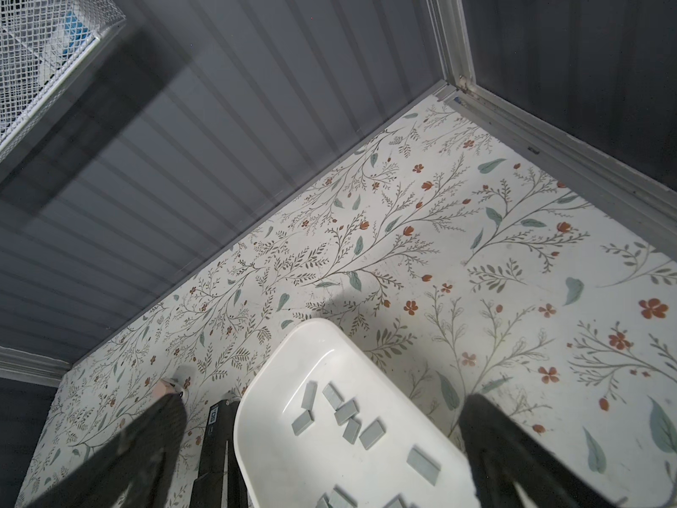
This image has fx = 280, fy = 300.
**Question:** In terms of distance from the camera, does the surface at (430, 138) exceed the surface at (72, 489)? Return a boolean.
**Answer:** True

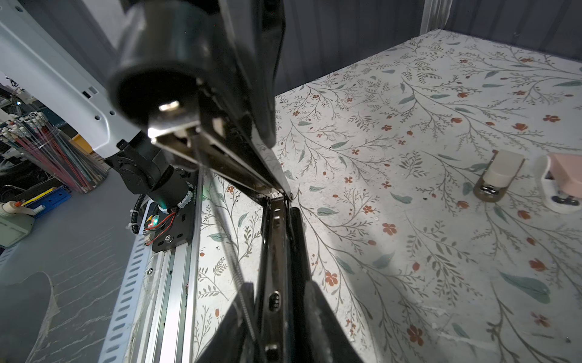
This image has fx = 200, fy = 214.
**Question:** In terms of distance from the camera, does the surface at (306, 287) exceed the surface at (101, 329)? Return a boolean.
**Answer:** False

